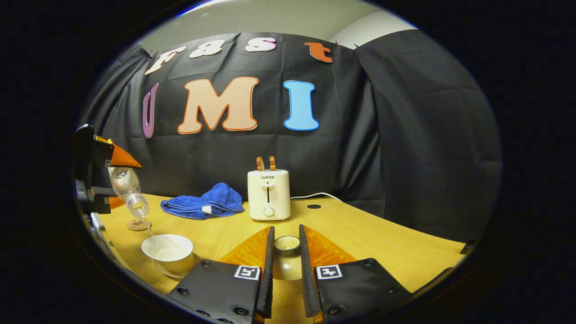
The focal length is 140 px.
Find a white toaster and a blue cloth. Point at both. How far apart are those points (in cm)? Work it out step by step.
White toaster: at (268, 182), depth ≈ 43.3 cm
Blue cloth: at (221, 200), depth ≈ 50.0 cm
Difference across the image ≈ 22.2 cm
Depth difference = 50.0 - 43.3 = 6.7 cm
Distance = sqrt(difference across the image^2 + depth difference^2) = sqrt(22.2^2 + 6.7^2) = 23.2 cm
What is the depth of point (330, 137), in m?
0.701
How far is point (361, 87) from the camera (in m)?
0.719
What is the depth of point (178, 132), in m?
0.528
